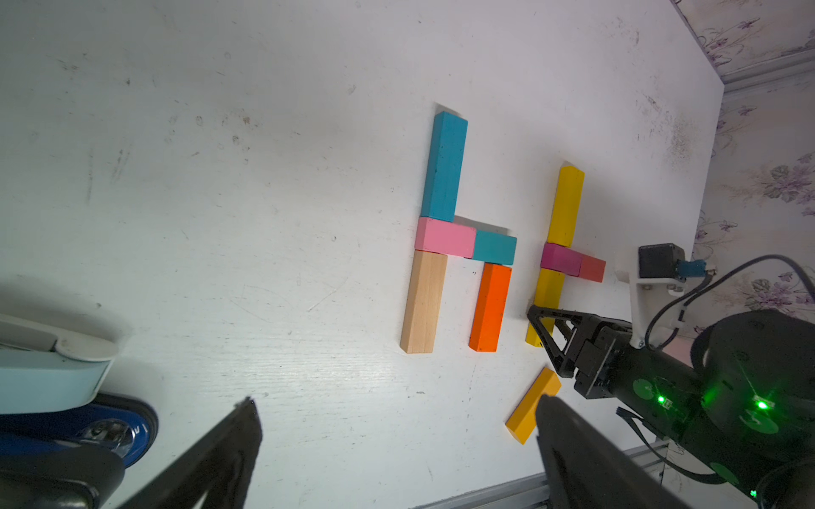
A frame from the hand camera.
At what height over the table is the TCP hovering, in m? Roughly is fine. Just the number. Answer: 0.15
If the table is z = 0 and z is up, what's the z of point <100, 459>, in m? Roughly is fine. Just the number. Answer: 0.04
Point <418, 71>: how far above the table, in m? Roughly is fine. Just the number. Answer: 0.00
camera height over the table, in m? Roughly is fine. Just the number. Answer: 0.23
